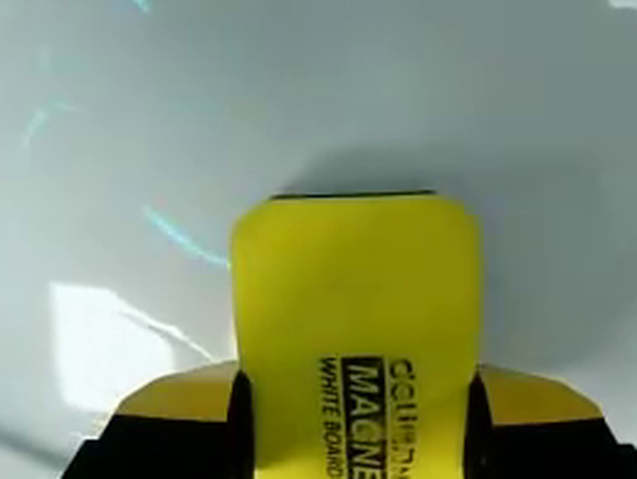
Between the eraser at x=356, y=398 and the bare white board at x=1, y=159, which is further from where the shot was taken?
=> The farther one is the bare white board.
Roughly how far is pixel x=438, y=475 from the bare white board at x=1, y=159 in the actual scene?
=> approx 14.0 cm
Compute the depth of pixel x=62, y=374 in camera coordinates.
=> That's 13.7 cm.
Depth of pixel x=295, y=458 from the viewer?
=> It's roughly 9.7 cm from the lens.
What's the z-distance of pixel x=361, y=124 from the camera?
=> Its depth is about 12.5 cm.
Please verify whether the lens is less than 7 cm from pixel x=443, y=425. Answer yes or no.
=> no
